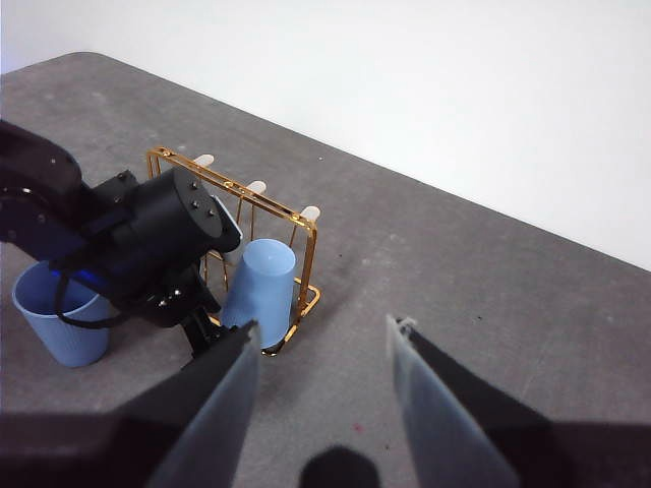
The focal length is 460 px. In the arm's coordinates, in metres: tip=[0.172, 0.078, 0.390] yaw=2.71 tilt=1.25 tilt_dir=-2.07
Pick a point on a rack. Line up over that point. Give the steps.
Rack: at (255, 203)
Going straight down, the gripper lands: below the image
Gap right in the image: about -0.045 m
Gap up in the image: about 0.322 m
Image right, in the arm's axes = (cos(yaw), sin(yaw)) = (cos(2.71), sin(2.71)) = (-0.908, 0.418)
Image up, in the arm's axes = (-sin(yaw), cos(yaw)) = (-0.418, -0.908)
Move = gap right * image right + gap up * image up = -0.045 * (-0.908, 0.418) + 0.322 * (-0.418, -0.908) = (-0.094, -0.311) m
Target = tip + move = (0.172, 0.078) + (-0.094, -0.311) = (0.078, -0.233) m
Length of the move = sqrt((-0.094)^2 + (-0.311)^2) = 0.325 m
Lined up already (within 0.02 m)? 0.325 >= 0.02, so no
